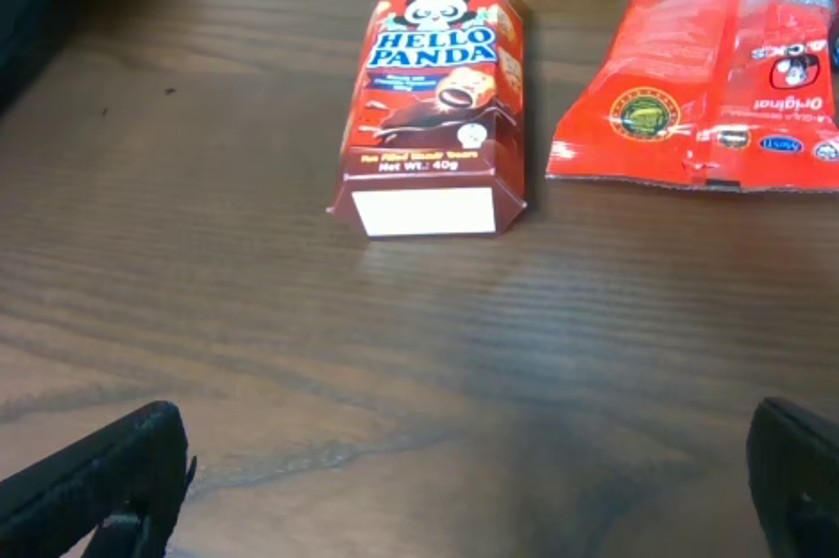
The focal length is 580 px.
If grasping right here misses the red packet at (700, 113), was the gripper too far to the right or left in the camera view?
left
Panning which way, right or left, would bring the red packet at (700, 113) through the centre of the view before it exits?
right
